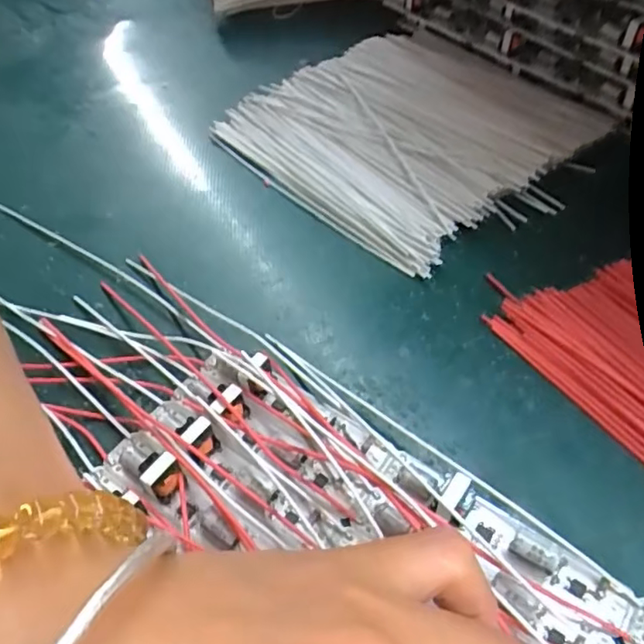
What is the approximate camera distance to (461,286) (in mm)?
231

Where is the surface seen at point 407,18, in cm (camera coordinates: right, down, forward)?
(4.9, -17.5, 33.8)

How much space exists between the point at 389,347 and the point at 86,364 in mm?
109

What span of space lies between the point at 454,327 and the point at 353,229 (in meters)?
0.064

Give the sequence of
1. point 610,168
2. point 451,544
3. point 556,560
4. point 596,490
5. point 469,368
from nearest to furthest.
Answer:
point 451,544 < point 556,560 < point 596,490 < point 469,368 < point 610,168

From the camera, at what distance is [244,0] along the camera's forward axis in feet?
1.158

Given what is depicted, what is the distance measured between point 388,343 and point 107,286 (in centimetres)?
11.6

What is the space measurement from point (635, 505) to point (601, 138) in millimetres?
181

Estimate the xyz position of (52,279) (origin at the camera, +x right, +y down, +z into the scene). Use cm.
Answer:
(-11.3, -1.8, 24.5)

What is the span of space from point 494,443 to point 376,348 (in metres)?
0.054

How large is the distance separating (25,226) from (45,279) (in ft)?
0.129

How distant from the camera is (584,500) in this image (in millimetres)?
178

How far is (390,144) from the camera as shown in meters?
0.272

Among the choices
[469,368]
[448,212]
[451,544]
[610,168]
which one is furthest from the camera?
[610,168]

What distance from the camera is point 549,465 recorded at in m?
0.185

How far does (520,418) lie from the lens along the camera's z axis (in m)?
0.195

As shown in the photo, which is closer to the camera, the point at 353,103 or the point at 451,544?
the point at 451,544

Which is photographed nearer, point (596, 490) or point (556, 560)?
point (556, 560)

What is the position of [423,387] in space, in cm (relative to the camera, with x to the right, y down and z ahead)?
(3.6, 2.3, 20.6)

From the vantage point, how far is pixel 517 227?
0.249 metres

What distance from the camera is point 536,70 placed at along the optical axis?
11.74 inches

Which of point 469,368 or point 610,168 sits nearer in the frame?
point 469,368

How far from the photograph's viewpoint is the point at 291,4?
36.2 centimetres
